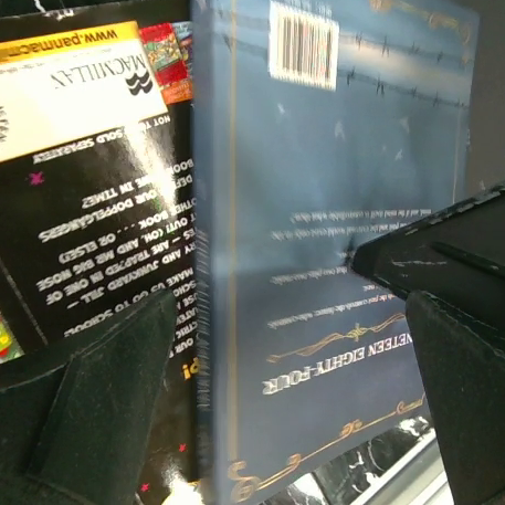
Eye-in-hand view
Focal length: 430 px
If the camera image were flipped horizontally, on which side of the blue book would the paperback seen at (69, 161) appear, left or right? right
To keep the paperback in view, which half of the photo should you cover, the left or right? right
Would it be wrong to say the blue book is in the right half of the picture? no
